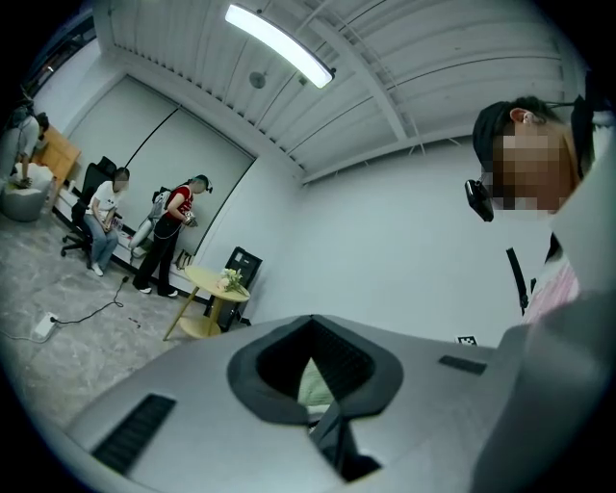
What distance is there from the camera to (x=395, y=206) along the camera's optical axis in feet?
3.45

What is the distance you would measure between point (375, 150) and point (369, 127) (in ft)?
0.89

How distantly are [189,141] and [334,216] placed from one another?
2247mm

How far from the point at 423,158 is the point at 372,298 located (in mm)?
1321

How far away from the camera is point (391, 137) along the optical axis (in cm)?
119.3

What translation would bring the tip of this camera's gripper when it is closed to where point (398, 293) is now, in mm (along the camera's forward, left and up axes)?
(661, -537, -236)

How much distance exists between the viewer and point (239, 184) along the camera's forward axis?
5.933 ft

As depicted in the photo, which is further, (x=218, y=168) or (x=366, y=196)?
(x=218, y=168)

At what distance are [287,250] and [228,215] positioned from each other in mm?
926

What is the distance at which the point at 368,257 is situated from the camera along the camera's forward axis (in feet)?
3.42

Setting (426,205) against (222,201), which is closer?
(426,205)

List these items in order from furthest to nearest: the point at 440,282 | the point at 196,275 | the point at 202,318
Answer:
the point at 202,318 → the point at 196,275 → the point at 440,282

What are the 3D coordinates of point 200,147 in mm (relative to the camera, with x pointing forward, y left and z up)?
(1508, 1509, 1367)

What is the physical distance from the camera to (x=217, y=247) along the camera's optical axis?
1696 mm

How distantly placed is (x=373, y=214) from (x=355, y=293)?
68.4cm

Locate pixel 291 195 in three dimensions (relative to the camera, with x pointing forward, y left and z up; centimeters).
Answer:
(229.9, 29.1, 81.7)

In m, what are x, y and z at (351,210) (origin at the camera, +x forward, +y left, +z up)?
(1.393, -0.429, 0.352)

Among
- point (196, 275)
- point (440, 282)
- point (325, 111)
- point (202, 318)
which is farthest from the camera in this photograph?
point (325, 111)

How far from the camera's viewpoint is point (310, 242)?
1.63 m

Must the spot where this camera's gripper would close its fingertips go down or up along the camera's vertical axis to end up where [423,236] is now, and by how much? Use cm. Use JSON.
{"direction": "up", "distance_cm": 11.3}

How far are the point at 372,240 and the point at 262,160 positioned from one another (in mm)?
1944

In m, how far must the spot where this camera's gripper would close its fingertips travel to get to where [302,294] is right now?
1.30

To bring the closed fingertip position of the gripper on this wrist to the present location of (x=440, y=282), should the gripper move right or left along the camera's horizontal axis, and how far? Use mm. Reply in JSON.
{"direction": "right", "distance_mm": 719}

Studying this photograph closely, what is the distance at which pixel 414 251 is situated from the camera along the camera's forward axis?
0.81 m

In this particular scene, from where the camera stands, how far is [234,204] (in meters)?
1.80

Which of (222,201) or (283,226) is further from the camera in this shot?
(283,226)

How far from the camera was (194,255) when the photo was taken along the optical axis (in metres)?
1.56
